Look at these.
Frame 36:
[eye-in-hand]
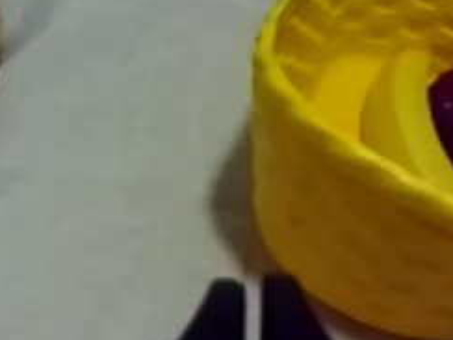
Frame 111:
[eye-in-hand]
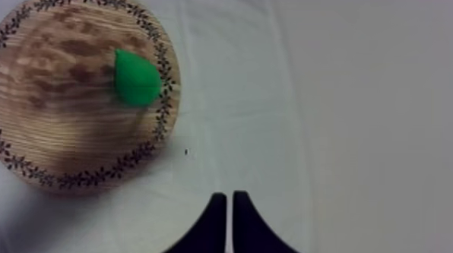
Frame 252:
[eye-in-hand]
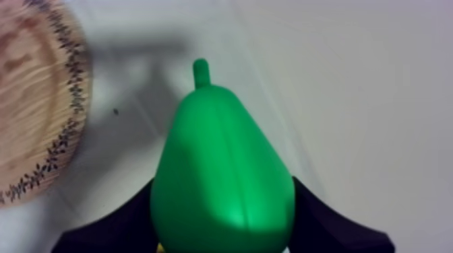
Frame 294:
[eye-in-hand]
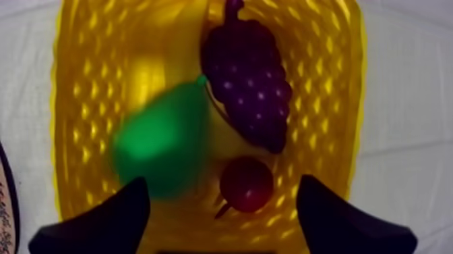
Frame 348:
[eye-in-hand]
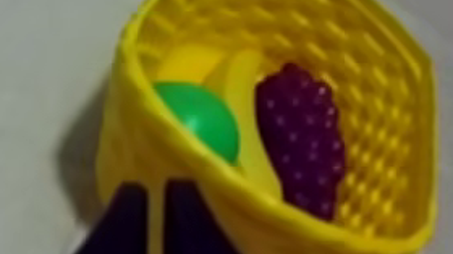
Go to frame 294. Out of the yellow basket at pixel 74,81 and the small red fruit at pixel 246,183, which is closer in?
Going with the yellow basket.
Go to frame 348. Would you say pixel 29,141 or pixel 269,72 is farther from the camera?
Farther: pixel 269,72
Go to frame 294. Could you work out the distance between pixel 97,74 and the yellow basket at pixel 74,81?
Close to 2.3 centimetres.
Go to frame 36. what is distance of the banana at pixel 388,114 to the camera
Maybe 36.3 centimetres.
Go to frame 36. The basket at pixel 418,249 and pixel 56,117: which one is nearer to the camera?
Closer: the basket at pixel 418,249
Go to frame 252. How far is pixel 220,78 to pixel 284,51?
I'd say 10.8 centimetres.
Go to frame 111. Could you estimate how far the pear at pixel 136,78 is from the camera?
The pear at pixel 136,78 sits about 36.2 centimetres away.
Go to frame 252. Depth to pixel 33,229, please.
Maybe 26.2 centimetres.
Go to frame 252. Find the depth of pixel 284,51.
Around 39.5 centimetres.
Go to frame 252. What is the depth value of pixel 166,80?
35.5 centimetres from the camera.
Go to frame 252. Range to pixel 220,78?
Its depth is about 39.5 centimetres.
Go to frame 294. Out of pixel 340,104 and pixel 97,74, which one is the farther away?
Pixel 340,104 sits farther back.
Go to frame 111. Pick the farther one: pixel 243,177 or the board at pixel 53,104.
Pixel 243,177, it's more distant.
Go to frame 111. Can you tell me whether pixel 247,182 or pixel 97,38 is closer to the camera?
Pixel 97,38 is closer to the camera.
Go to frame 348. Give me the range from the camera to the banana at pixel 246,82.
Estimated at 40.5 centimetres.
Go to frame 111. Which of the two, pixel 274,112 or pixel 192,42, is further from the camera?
Pixel 274,112 sits farther back.
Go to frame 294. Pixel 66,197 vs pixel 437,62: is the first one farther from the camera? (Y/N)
N
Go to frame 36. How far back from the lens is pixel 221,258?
Approximately 32.5 centimetres.
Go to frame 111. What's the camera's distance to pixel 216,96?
I'd estimate 47.6 centimetres.
